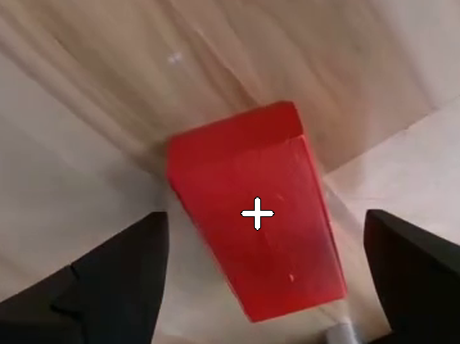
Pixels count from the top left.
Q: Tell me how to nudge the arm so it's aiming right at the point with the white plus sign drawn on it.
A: I'd say 0.2 inches left and 0.4 inches up.
